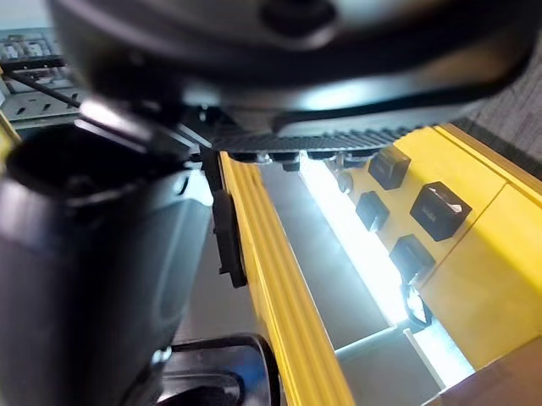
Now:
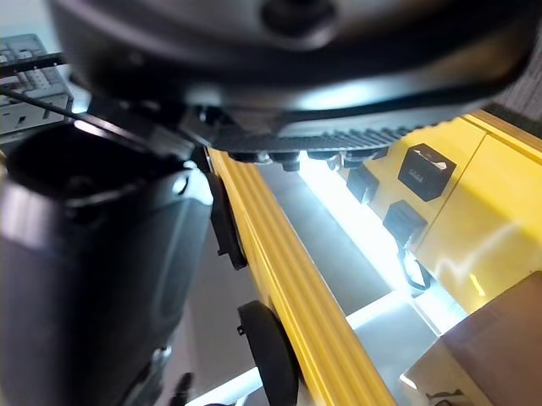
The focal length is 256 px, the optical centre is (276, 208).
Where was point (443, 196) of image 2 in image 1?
[454, 238]
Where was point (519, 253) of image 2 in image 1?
[528, 308]
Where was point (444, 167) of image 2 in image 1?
[459, 209]
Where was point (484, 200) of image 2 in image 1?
[497, 249]
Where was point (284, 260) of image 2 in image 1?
[288, 306]
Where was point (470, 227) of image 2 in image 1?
[480, 273]
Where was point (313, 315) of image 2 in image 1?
[313, 373]
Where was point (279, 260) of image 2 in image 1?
[283, 305]
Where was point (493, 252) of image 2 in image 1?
[501, 303]
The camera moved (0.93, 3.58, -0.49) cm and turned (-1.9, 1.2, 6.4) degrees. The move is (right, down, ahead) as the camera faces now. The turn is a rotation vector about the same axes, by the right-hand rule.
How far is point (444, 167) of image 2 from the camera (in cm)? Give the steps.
Same point in image 1: (459, 209)
Lens distortion: small
Without the rotation = (459, 209) rotated by (1.9, -1.2, -6.4) degrees = (450, 181)
Parallax in y = 181 − 167 = 14 px
Pixels from centre = 181 − 208 = -27 px
Depth = (focal length × move down − pixels from centre × move ahead) / parallax = (256 × 3.58 − (-27) × (-0.49)) / 14 = (916.48 − 13.23) / 14 = 903.25 / 14 = 64.5 cm
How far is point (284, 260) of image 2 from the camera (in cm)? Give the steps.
Same point in image 1: (288, 306)
Lens distortion: small
Without the rotation = (288, 306) rotated by (1.9, -1.2, -6.4) degrees = (293, 295)
Parallax in y = 295 − 260 = 35 px
Pixels from centre = 295 − 208 = 87 px
Depth = (focal length × move down − pixels from centre × move ahead) / parallax = (256 × 3.58 − 87 × (-0.49)) / 35 = (916.48 − (-42.63)) / 35 = 959.11 / 35 = 27.4 cm
